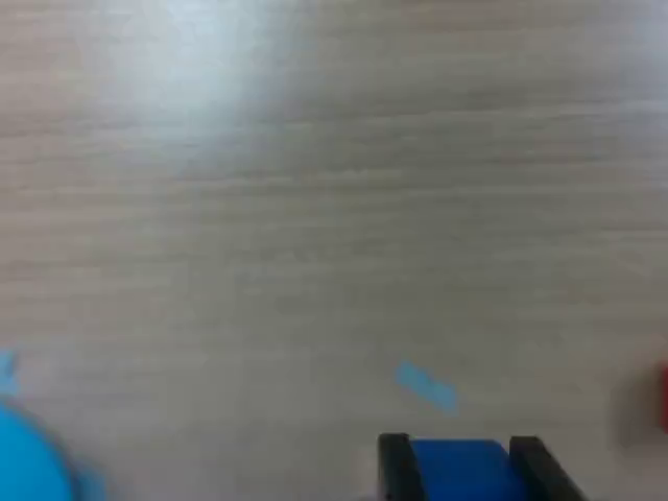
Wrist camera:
> Report the depth value at pixel x=122, y=188. Give it in mm. Digits only.
213
> What's the length of the vector from pixel x=267, y=39 to pixel x=76, y=38 (mm)? Digits only.
61
> Estimate the real-world distance between pixel x=43, y=36 and pixel x=561, y=122. Give it in mm. Digits only.
167
> Give me the range from the camera to pixel x=561, y=122. Give it in mm. Digits only.
204
